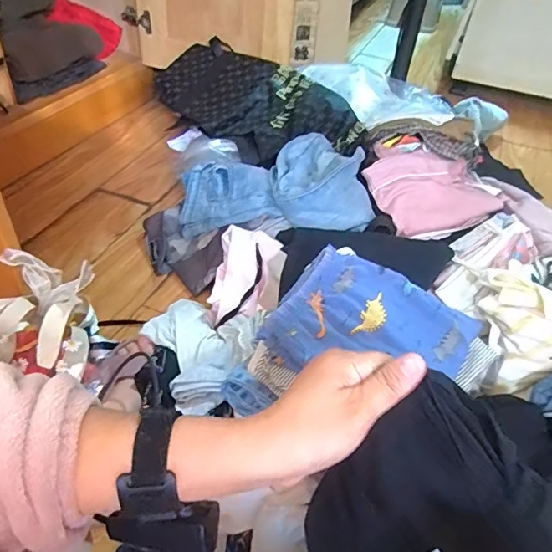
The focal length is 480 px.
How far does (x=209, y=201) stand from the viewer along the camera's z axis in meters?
0.972

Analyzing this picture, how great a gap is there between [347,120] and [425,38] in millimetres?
1513

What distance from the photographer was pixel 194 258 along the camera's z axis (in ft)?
3.068

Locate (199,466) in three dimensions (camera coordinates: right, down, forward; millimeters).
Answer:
(-45, 112, 285)

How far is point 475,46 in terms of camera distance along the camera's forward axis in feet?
5.398

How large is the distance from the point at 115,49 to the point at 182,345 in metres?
1.006

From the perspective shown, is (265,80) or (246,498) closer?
(246,498)

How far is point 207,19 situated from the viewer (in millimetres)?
1265

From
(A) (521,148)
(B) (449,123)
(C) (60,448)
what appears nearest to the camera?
(C) (60,448)

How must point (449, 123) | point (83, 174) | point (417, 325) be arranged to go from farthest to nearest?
point (83, 174) → point (449, 123) → point (417, 325)

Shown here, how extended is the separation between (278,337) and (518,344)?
1.192 ft

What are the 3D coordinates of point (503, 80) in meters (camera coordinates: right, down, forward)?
(0.794, -0.683, 1.684)

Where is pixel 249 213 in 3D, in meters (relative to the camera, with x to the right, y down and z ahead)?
(-0.050, -0.118, 0.908)

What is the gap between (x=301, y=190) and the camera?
0.836 meters

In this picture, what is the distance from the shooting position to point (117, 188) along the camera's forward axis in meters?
1.120

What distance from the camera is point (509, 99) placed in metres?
1.709

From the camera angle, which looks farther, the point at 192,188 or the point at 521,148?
the point at 521,148

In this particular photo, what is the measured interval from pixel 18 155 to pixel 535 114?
1592 millimetres

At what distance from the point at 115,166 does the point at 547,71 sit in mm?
1446

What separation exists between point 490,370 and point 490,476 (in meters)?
0.408

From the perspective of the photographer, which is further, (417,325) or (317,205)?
(317,205)

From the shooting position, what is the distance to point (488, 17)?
5.167 feet

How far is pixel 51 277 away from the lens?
0.649 m
